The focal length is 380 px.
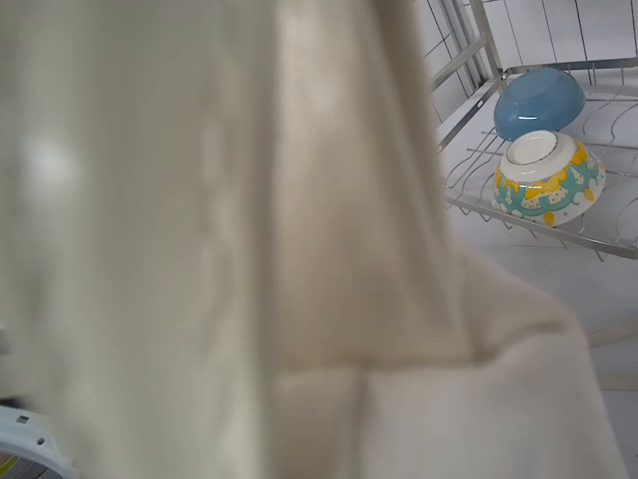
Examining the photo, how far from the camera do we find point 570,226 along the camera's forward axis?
36.1 cm

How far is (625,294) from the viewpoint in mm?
314

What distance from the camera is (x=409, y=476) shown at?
71 mm

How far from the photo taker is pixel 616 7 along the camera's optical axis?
42.5cm

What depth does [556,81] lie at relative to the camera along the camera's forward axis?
41.6 cm

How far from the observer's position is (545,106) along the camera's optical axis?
0.414 meters

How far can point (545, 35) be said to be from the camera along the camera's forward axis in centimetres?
54.8

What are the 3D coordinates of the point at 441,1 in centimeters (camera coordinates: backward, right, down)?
(-67.4, 23.9, -42.9)

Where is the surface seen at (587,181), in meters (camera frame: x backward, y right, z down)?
(-0.328, 0.263, -0.053)

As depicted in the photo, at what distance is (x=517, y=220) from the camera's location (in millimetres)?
356

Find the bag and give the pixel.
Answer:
(206, 170)
